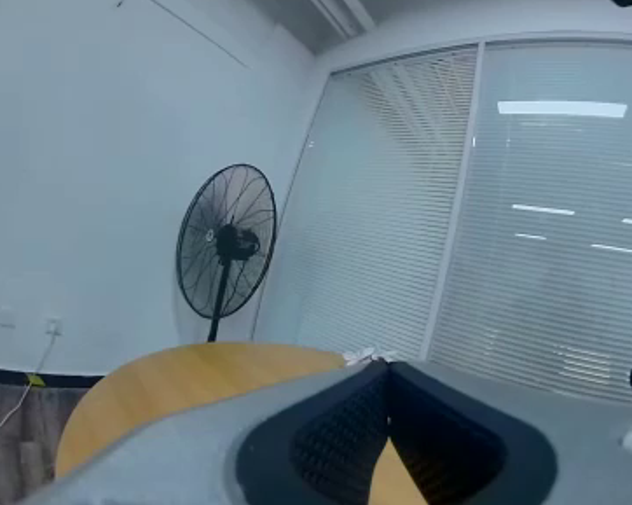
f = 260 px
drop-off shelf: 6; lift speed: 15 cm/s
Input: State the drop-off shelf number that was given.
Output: Shelf 6
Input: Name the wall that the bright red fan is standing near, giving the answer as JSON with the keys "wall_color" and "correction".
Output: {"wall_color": "white", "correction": "The fan is black, not bright red."}
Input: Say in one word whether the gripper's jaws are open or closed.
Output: Closed
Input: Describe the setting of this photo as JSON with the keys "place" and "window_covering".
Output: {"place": "indoor room, like an office", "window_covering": "horizontal blinds"}
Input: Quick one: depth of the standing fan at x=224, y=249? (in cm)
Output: 135
